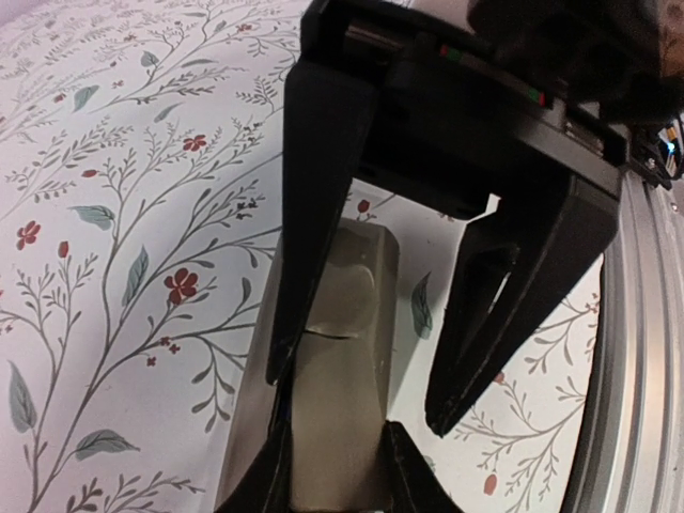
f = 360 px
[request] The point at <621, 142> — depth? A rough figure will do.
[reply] ~0.08 m.
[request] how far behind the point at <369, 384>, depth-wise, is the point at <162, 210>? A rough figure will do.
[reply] ~0.06 m.
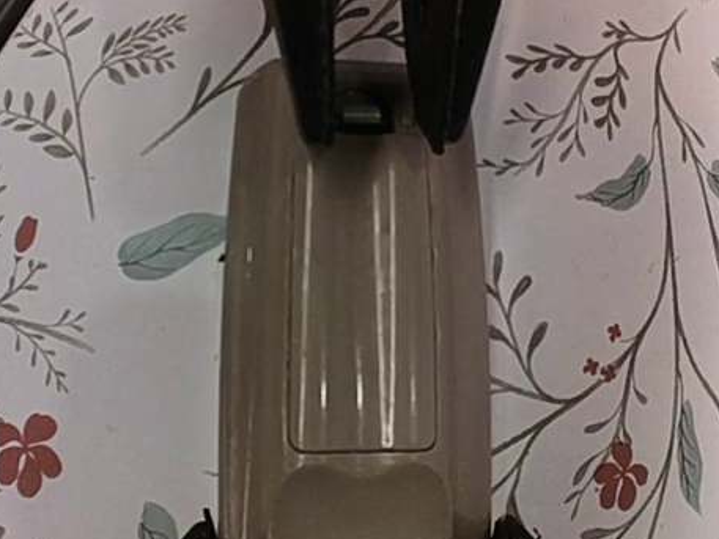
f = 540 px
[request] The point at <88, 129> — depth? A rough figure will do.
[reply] ~0.11 m.
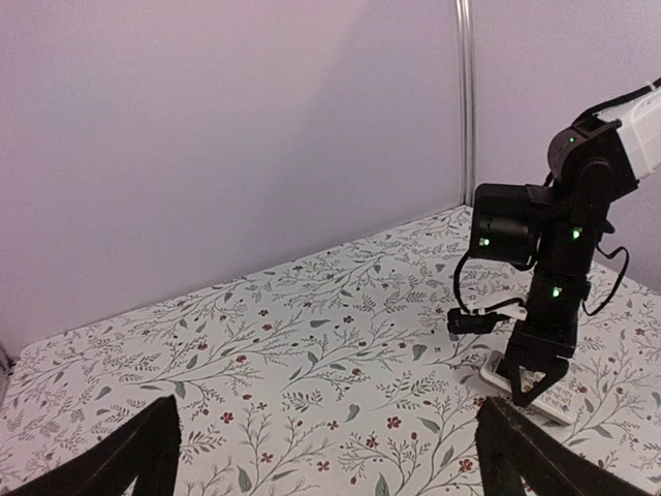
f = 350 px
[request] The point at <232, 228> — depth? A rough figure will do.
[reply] ~0.66 m.
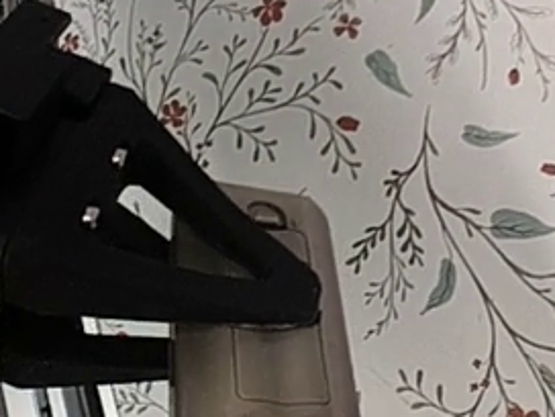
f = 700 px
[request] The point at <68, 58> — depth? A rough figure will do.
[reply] ~0.18 m.
